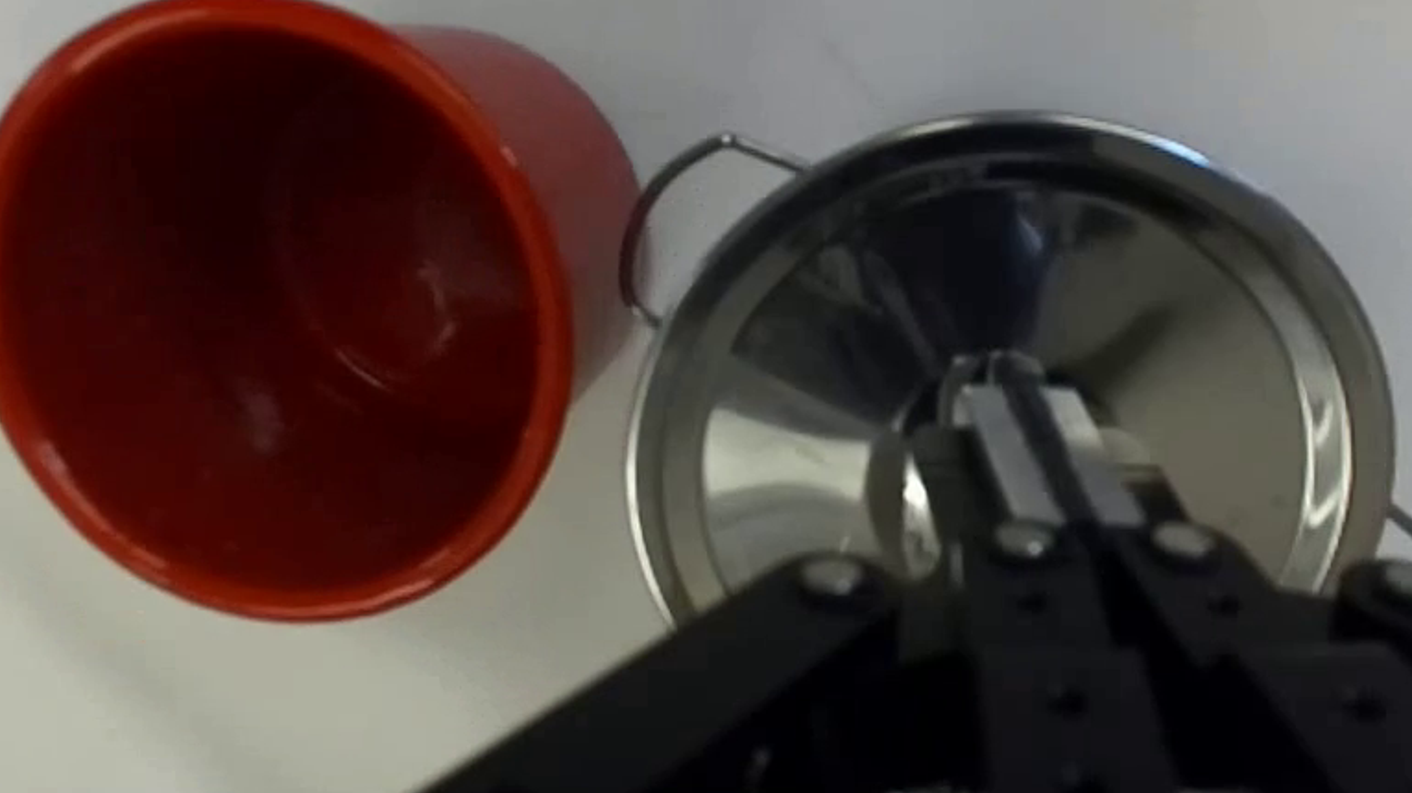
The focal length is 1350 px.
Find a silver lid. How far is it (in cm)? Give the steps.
Position in the image: (1165, 305)
Endpoints: (637, 378), (1376, 340)
Span in pixels = √((1376 − 637)² + (378 − 340)²) = 740 px
Actual span ≈ 9.6 cm
Distance = focal length × actual span / span in pixels = 1350 × 9.6 / 740 = 17.5 cm
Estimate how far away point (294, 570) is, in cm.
20.7
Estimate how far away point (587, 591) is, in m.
0.284
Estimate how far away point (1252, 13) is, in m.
0.236
